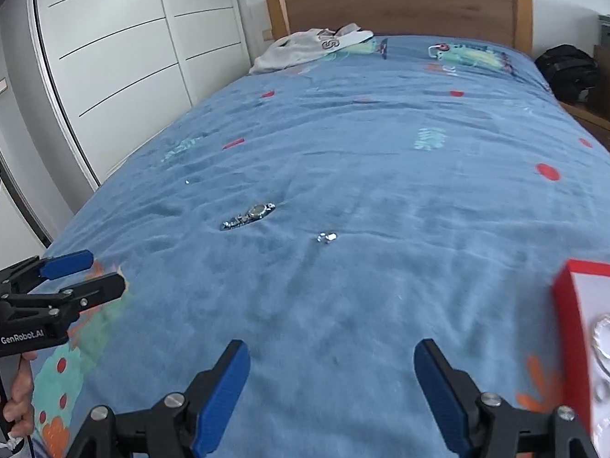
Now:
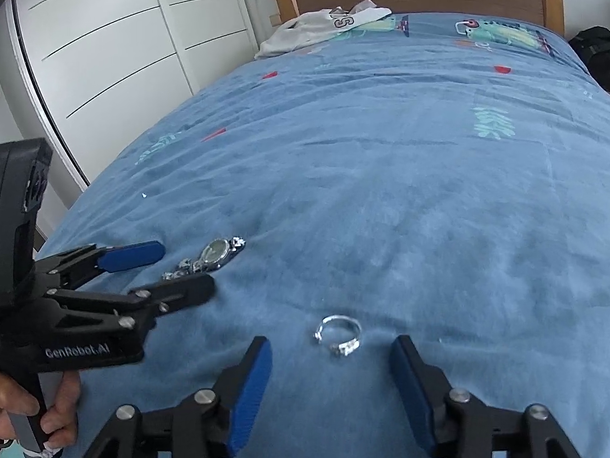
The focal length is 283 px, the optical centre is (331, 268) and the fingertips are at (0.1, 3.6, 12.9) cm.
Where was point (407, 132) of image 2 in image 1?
[369, 146]
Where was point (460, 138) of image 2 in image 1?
[402, 150]
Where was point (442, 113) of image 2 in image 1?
[396, 133]
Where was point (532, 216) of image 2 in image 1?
[435, 190]
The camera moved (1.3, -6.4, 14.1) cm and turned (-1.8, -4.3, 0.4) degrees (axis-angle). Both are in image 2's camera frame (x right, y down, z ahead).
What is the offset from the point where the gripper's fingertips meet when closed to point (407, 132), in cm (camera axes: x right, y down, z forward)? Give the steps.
Match in image 1: (369, 146)
Lens distortion: too large to triangulate
Depth ≈ 22.7 cm
Right of the camera ≈ 6.8 cm
Down from the camera ≈ -12.2 cm
Offset = (right, down, depth) - fingertips = (6.8, -12.2, 22.7) - (0.1, 3.6, 12.9) = (6.7, -15.8, 9.8) cm
Would the fingertips close on that exact spot? no
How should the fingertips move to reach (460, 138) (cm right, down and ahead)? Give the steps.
Match in image 1: (402, 150)
Lens distortion: too large to triangulate
Depth ≈ 21.1 cm
Right of the camera ≈ 11.3 cm
Down from the camera ≈ -11.4 cm
Offset = (right, down, depth) - fingertips = (11.3, -11.4, 21.1) - (0.1, 3.6, 12.9) = (11.2, -15.0, 8.2) cm
Would the fingertips close on that exact spot? no
